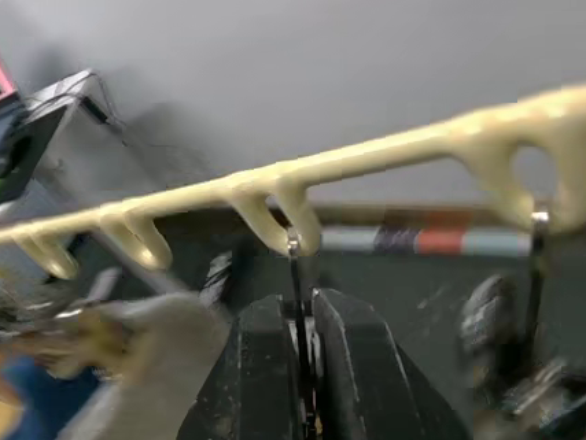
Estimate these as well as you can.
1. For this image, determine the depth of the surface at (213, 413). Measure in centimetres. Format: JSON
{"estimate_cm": 6.6}
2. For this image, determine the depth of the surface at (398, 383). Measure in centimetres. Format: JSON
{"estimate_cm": 7.0}
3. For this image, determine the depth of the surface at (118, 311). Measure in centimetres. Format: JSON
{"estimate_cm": 15.7}
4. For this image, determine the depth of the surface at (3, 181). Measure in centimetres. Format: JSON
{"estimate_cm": 94.7}
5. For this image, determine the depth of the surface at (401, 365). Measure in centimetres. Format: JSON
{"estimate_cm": 7.3}
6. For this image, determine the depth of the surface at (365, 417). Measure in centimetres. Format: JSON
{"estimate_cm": 6.4}
